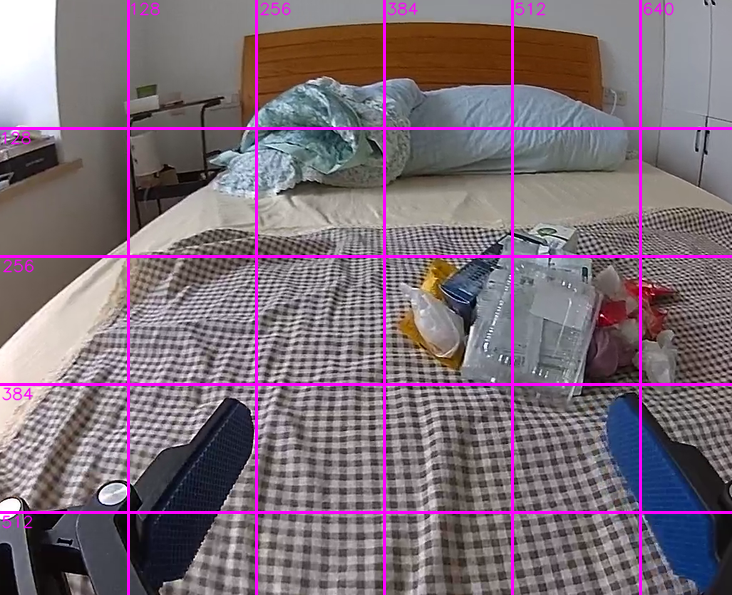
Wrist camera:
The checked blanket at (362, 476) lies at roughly 1.1 ft from the camera.
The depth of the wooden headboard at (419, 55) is 5.8 ft.
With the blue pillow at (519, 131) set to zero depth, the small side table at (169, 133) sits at 1.5 ft.
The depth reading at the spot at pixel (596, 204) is 3.3 ft.
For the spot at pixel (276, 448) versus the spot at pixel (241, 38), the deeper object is the spot at pixel (241, 38).
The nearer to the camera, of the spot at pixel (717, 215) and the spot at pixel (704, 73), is the spot at pixel (717, 215).
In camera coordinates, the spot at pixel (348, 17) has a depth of 5.8 ft.
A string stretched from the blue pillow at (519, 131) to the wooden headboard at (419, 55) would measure 2.6 ft.
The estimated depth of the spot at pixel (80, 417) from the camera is 1.3 ft.
